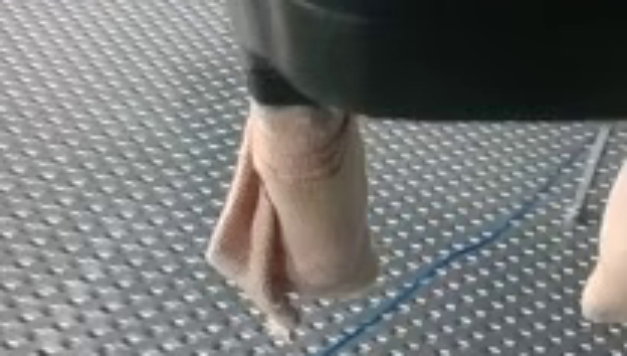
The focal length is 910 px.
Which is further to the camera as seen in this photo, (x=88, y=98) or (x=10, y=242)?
(x=88, y=98)

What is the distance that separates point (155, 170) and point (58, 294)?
0.129 metres

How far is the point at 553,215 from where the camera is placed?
67.3 centimetres

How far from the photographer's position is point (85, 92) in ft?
2.389

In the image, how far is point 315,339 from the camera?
55.7 cm

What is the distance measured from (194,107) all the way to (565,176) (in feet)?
0.972

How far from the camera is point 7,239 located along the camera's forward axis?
598 mm

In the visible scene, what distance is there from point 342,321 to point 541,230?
18.0 centimetres

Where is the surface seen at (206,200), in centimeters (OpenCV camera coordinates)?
(-7.3, 1.6, 64.5)

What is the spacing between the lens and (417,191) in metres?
0.677

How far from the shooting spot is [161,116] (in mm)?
716

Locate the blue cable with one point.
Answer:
(390, 306)

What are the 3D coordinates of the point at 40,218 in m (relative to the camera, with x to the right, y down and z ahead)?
(-0.172, 0.026, 0.615)

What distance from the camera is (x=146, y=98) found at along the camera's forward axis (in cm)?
73.0

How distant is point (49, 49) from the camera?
0.767 metres

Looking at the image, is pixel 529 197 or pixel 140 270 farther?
pixel 529 197

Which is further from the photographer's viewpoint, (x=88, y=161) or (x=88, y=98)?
(x=88, y=98)

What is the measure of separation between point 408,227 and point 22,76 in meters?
0.317
